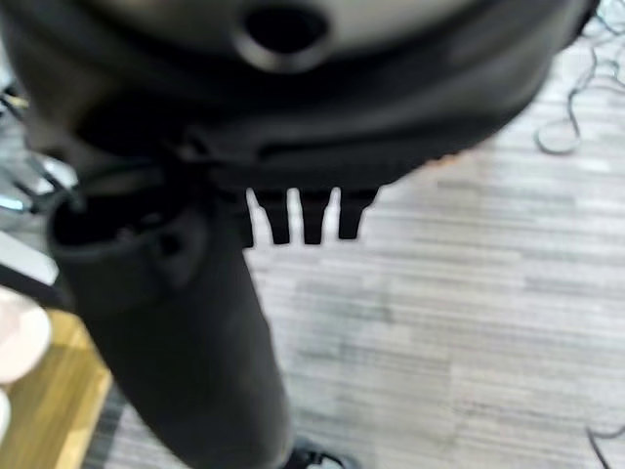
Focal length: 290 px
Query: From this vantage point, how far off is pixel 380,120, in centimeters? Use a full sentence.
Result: Relative to the camera, pixel 380,120 sits at a depth of 5.1cm.
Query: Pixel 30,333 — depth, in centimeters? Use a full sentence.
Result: The depth of pixel 30,333 is 34.9cm.
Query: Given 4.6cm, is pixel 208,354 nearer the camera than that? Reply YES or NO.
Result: NO
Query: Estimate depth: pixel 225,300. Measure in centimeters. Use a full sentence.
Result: Relative to the camera, pixel 225,300 sits at a depth of 7.6cm.
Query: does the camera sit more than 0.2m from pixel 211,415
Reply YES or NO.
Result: NO
